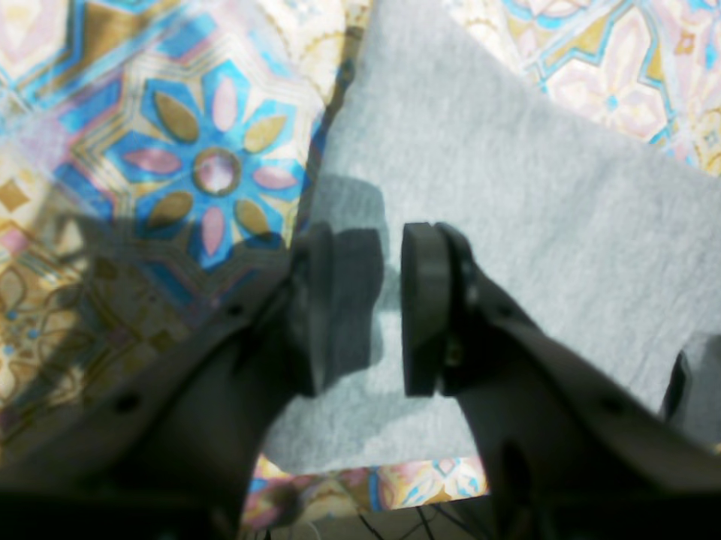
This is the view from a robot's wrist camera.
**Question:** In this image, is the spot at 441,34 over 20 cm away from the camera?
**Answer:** no

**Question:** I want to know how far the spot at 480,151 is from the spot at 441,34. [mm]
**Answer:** 47 mm

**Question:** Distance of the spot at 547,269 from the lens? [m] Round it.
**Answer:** 0.19 m

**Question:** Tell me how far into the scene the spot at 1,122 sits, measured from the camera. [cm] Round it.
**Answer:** 13 cm

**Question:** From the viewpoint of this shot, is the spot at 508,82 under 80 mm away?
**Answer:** no

